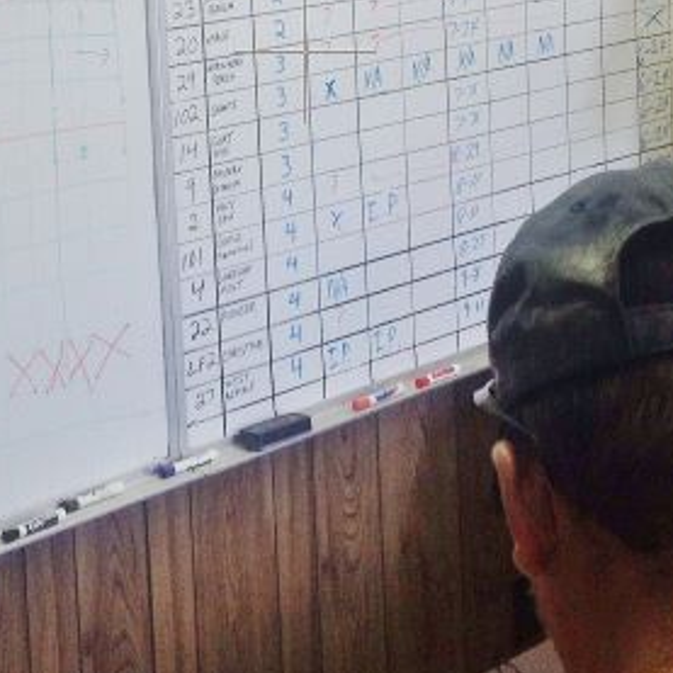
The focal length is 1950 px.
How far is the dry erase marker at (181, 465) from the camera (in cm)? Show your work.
Opposite edges: (153, 473), (218, 457)
Actual size across the view ≈ 9.6 cm
Size in the image = √((218 - 153)² + (473 - 457)²) = 67 px
Depth = focal length · actual size / size in the image = 1950 · 9.6 / 67 = 279.4 cm
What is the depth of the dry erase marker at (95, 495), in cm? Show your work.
Opposite edges: (60, 508), (124, 483)
Actual size across the view ≈ 9.5 cm
Size in the image = √((124 - 60)² + (508 - 483)²) = 69 px
Depth = focal length · actual size / size in the image = 1950 · 9.5 / 69 = 268.5 cm
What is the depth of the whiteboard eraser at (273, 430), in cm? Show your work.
Opposite edges: (235, 445), (311, 418)
Actual size across the view ≈ 12.2 cm
Size in the image = √((311 - 235)² + (445 - 418)²) = 81 px
Depth = focal length · actual size / size in the image = 1950 · 12.2 / 81 = 293.7 cm
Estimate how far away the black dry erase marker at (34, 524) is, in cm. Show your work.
Opposite edges: (0, 540), (67, 511)
Actual size across the view ≈ 9.7 cm
Size in the image = √((67 - 0)² + (540 - 511)²) = 73 px
Depth = focal length · actual size / size in the image = 1950 · 9.7 / 73 = 259.1 cm
